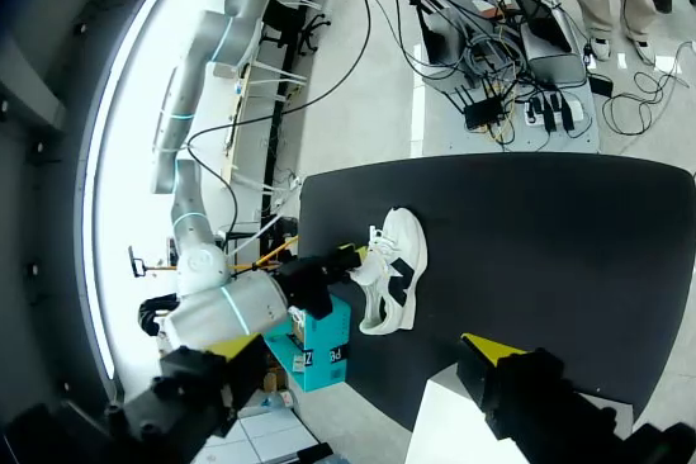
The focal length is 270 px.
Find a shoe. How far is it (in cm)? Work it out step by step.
Pixel: (393, 266)
Edges: (373, 334), (402, 208)
Size in the image = sqrt((402 - 373)^2 + (334 - 208)^2) = 129 px
Actual size: about 28.3 cm
Distance = focal length * actual size / size in the image = 270 * 28.3 / 129 = 59.2 cm
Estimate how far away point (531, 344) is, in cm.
37.9
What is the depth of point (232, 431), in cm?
242.5
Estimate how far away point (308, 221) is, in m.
1.016
